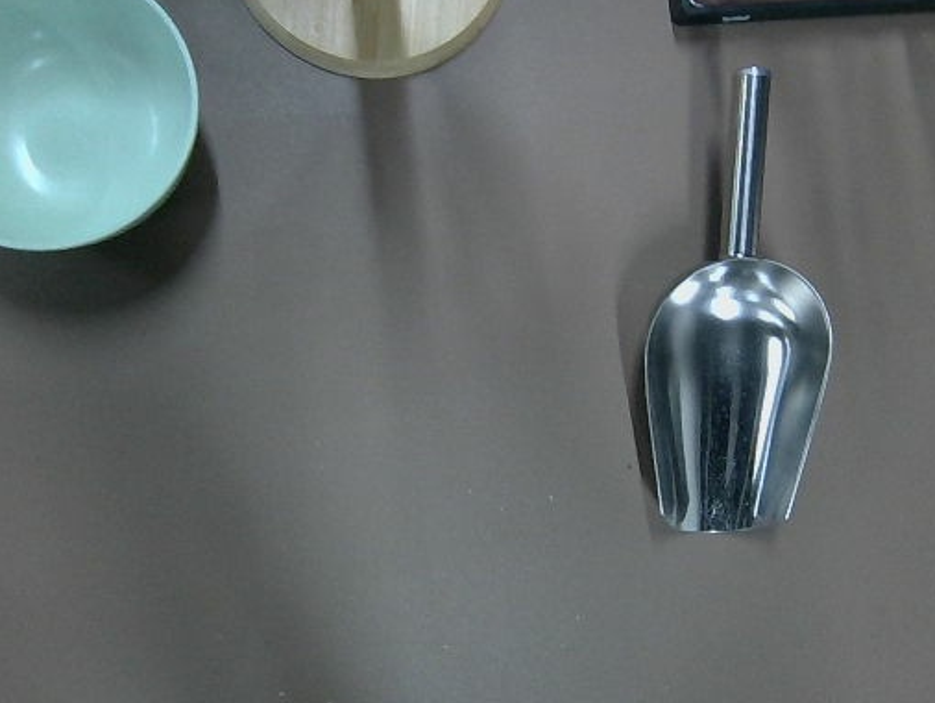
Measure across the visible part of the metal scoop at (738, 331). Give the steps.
True span ≈ 21.8 cm
Edges: (738, 102), (738, 530)
Apparent span = 530 − 102 = 428 px
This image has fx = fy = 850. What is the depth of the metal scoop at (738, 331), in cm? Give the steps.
Distance from the camera = focal length × true span ÷ apparent span = 850 × 21.8 ÷ 428 = 43.3 cm
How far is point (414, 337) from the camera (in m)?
0.446
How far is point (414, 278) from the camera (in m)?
0.448
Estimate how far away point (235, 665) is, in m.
0.425
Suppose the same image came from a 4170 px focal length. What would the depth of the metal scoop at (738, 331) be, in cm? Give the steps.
Distance from the camera = focal length × true span ÷ apparent span = 4170 × 21.8 ÷ 428 = 212.4 cm
